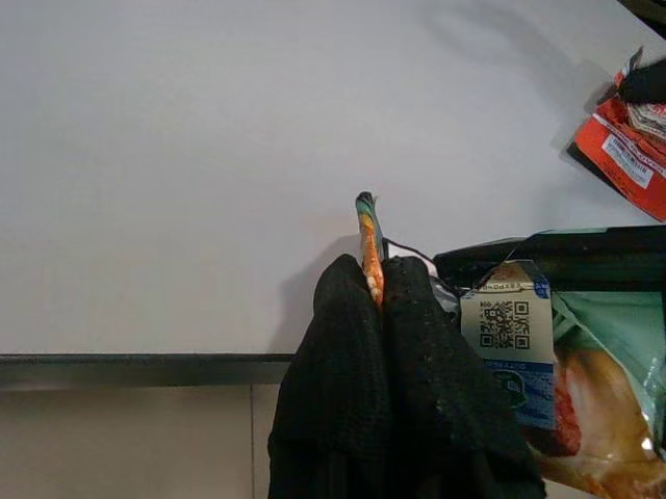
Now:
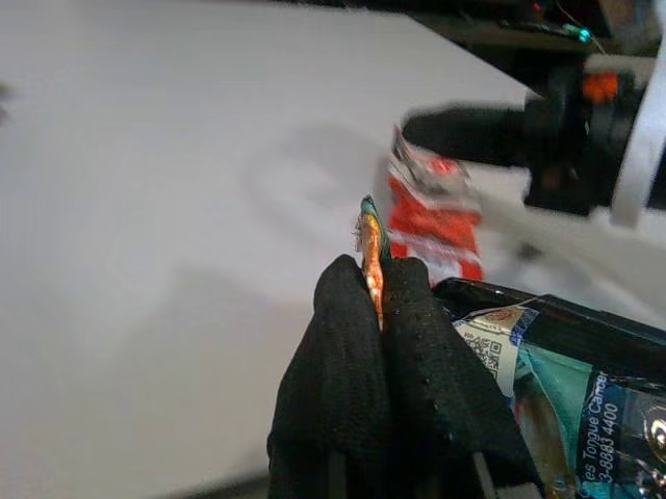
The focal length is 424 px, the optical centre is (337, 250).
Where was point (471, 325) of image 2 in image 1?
moved
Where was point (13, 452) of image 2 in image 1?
[94, 253]
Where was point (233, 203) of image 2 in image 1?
[352, 44]
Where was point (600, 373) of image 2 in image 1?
moved
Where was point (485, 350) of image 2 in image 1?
moved
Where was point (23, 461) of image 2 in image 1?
[107, 266]
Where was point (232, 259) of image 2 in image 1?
[354, 104]
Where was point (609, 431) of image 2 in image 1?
out of view
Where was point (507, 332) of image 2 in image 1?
moved
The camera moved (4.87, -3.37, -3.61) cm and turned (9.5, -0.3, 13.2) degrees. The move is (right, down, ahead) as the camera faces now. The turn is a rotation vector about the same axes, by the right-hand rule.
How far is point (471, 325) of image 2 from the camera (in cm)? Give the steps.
In image 1: it moved, so can't triangulate
Depth ≈ 10.9 cm
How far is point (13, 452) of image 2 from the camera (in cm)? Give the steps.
In image 1: (94, 253)
Lens distortion: small
Corrected for the turn = (94, 253) rotated by (-9.5, 0.3, -13.2) degrees = (106, 380)
Shift in x = 106 - 13 = 93 px
Pixels from centre = 106 - 337 = -231 px
Depth = (focal length * move right - pixels from centre * move ahead) / shift = (424 * 4.87 - (-231) * (-3.61)) / 93 = (2064.88 - 833.91) / 93 = 1230.97 / 93 = 13.2 cm
